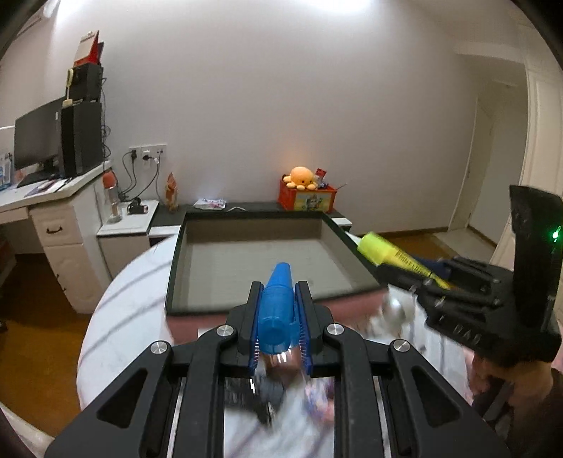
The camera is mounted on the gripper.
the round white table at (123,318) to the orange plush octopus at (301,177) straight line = 46.0 inches
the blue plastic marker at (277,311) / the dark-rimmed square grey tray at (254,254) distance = 11.6 inches
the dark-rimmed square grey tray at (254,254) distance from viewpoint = 15.0 inches
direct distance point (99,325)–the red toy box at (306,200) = 48.4 inches
